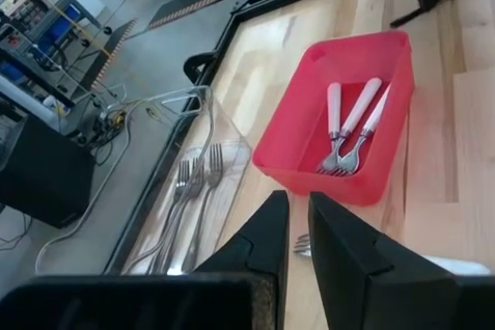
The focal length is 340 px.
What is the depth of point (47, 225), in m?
2.40
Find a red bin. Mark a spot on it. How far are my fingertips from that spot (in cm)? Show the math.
Where the fingertips would meet: pixel (298, 205), depth ≈ 11.0 cm
Red bin: pixel (342, 112), depth ≈ 41.2 cm
Ahead = object depth - fingertip depth = 41.2 - 11.0 = 30.2 cm
Right of the fingertips ≈ 8.2 cm
Down from the fingertips ≈ -6.0 cm
Total distance = sqrt(ahead^2 + right^2 + down^2) = sqrt(30.2^2 + 8.2^2 + (-6.0)^2) = 31.9 cm
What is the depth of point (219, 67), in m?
0.65
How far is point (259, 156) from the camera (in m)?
0.35
